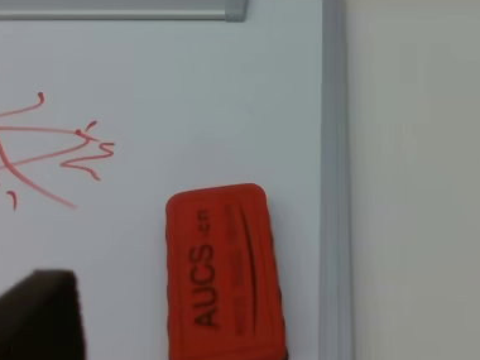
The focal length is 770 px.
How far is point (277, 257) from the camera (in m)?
0.42
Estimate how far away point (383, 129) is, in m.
0.49
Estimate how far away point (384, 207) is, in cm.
44.6
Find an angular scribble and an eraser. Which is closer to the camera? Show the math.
Angular scribble: pixel (34, 156), depth ≈ 46.4 cm
Eraser: pixel (220, 283), depth ≈ 38.0 cm
Comparison: 38.0 < 46.4
Closer to the camera: eraser
